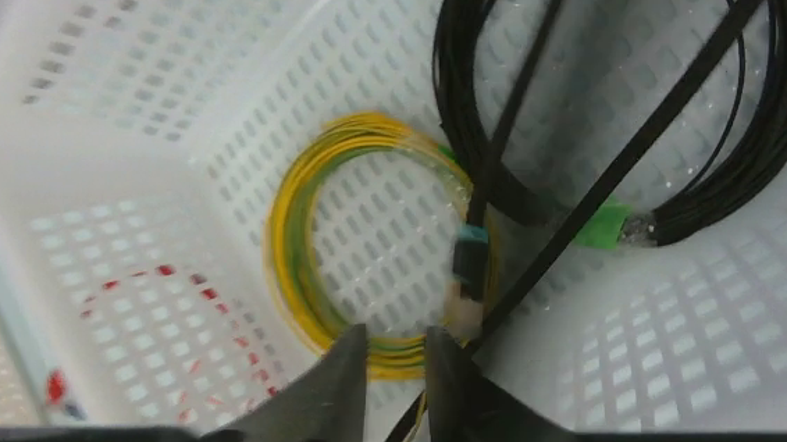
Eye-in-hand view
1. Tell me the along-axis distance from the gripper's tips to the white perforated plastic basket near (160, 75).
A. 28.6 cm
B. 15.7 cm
B. 15.7 cm
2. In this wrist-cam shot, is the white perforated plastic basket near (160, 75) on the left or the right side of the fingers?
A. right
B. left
B. left
